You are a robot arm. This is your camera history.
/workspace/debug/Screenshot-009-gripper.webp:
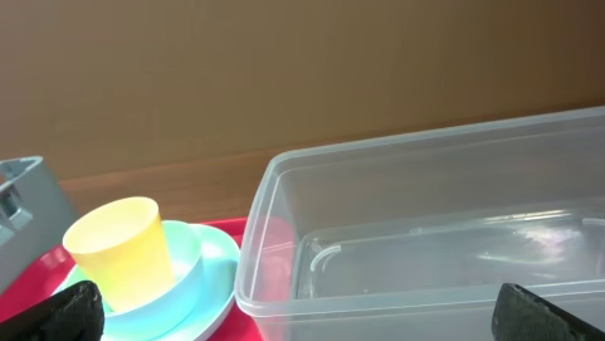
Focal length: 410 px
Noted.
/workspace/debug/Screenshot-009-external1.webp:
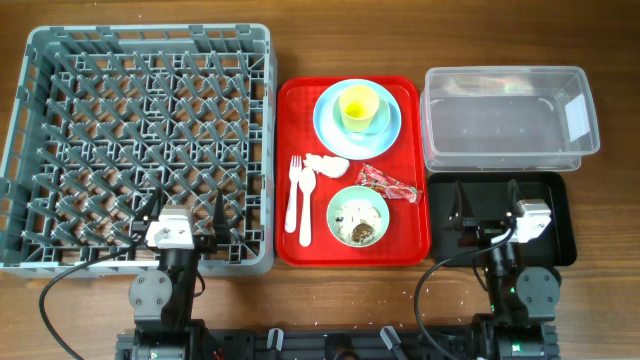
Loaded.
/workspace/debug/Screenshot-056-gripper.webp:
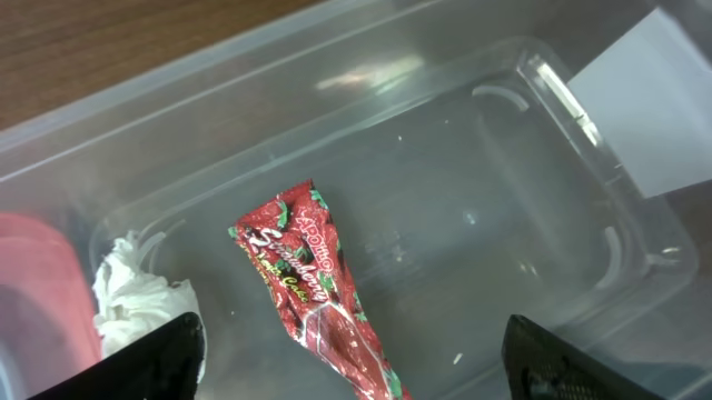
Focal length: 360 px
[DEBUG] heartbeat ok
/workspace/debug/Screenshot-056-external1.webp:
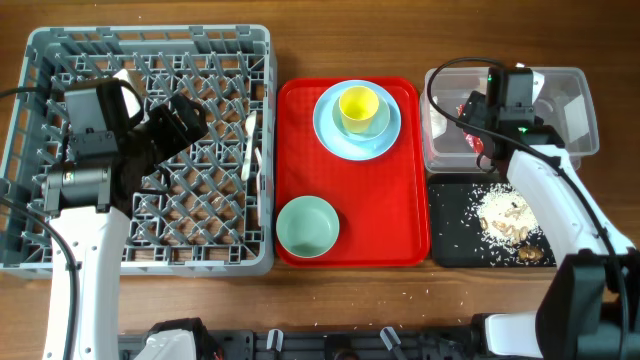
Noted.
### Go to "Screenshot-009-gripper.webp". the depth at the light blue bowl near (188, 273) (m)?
0.326 meters

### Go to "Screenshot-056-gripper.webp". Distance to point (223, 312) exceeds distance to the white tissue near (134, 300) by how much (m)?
0.030 meters

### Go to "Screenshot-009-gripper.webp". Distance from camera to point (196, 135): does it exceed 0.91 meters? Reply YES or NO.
NO

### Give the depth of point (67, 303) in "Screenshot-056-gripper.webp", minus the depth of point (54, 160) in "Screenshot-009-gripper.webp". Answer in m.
-0.508 meters

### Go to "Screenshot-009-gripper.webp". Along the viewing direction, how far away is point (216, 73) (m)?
0.594 meters

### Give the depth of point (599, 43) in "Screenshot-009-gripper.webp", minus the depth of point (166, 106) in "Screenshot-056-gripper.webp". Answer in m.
0.403 meters

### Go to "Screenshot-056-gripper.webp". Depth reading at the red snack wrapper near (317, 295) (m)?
0.198 meters

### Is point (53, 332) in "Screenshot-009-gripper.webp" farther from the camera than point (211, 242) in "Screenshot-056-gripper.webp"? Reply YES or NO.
NO

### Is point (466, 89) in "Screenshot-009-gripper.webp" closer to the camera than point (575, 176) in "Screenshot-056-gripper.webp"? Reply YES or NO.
NO

